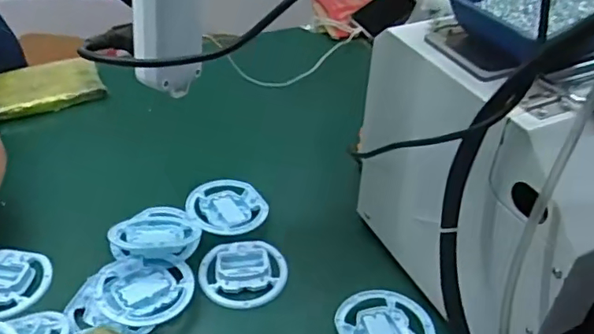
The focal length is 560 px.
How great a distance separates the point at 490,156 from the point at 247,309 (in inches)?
12.76

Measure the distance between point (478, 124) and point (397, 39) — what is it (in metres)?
0.155

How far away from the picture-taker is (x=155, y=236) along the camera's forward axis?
67.4 cm

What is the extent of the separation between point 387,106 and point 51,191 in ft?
1.924

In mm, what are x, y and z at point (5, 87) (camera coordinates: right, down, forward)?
(-493, -135, 942)

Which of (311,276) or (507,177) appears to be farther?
(311,276)

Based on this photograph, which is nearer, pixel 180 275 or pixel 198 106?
pixel 180 275

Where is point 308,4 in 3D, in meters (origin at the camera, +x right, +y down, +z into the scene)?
(0.025, -0.349, 1.195)

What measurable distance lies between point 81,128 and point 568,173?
755 mm

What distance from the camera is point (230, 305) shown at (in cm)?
64.1

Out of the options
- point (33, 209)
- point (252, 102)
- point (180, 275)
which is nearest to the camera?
point (180, 275)

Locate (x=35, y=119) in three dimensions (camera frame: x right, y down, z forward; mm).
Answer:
(-426, -78, 908)

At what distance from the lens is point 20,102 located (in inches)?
35.84

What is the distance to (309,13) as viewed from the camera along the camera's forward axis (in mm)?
1195

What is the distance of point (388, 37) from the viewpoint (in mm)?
569

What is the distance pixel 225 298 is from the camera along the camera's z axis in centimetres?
64.5

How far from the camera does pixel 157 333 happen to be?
2.017 ft

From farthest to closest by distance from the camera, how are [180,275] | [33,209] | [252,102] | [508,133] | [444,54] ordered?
[252,102] > [33,209] > [180,275] > [444,54] > [508,133]

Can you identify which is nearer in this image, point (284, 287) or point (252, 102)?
point (284, 287)

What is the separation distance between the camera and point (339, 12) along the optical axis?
1184 millimetres

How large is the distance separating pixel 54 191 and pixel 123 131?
0.147 m

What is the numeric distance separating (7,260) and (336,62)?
631 mm

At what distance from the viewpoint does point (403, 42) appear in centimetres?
54.3
